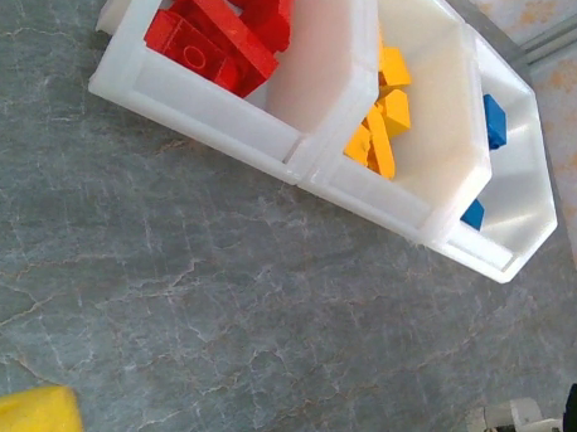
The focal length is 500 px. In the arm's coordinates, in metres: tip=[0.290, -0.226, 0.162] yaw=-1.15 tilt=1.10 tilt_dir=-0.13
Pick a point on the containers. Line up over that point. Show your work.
Containers: pixel (218, 112)
Spot straight below the gripper: (48, 426)
Error right in the image ≈ 0.037 m
Error up in the image ≈ 0.143 m
Image right, in the arm's axes = (cos(yaw), sin(yaw)) = (cos(-1.15), sin(-1.15)) = (0.408, -0.913)
Image up, in the arm's axes = (-sin(yaw), cos(yaw)) = (0.913, 0.408)
Move = error right × image right + error up × image up = 0.037 × (0.408, -0.913) + 0.143 × (0.913, 0.408) = (0.146, 0.025) m
Goal = tip + move = (0.290, -0.226) + (0.146, 0.025) = (0.436, -0.201) m
Length of the move = √(0.146² + 0.025²) = 0.148 m
Lined up before the move (within 0.02 m)? 0.148 ≥ 0.02, so no
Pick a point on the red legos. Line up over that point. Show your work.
Red legos: pixel (224, 11)
Spot straight below the gripper: (48, 426)
Error right in the image ≈ 0.037 m
Error up in the image ≈ 0.215 m
Image right, in the arm's axes = (cos(yaw), sin(yaw)) = (cos(-1.15), sin(-1.15)) = (0.408, -0.913)
Image up, in the arm's axes = (-sin(yaw), cos(yaw)) = (0.913, 0.408)
Move = error right × image right + error up × image up = 0.037 × (0.408, -0.913) + 0.215 × (0.913, 0.408) = (0.211, 0.054) m
Goal = tip + move = (0.290, -0.226) + (0.211, 0.054) = (0.501, -0.172) m
Length of the move = √(0.211² + 0.054²) = 0.218 m
Lined up before the move (within 0.02 m)? 0.218 ≥ 0.02, so no
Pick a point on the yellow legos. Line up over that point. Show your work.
Yellow legos: pixel (384, 125)
Spot straight below the gripper: (48, 426)
Error right in the image ≈ 0.185 m
Error up in the image ≈ 0.213 m
Image right, in the arm's axes = (cos(yaw), sin(yaw)) = (cos(-1.15), sin(-1.15)) = (0.408, -0.913)
Image up, in the arm's axes = (-sin(yaw), cos(yaw)) = (0.913, 0.408)
Move = error right × image right + error up × image up = 0.185 × (0.408, -0.913) + 0.213 × (0.913, 0.408) = (0.270, -0.082) m
Goal = tip + move = (0.290, -0.226) + (0.270, -0.082) = (0.560, -0.308) m
Length of the move = √(0.270² + (-0.082)²) = 0.282 m
Lined up before the move (within 0.02 m)? 0.282 ≥ 0.02, so no
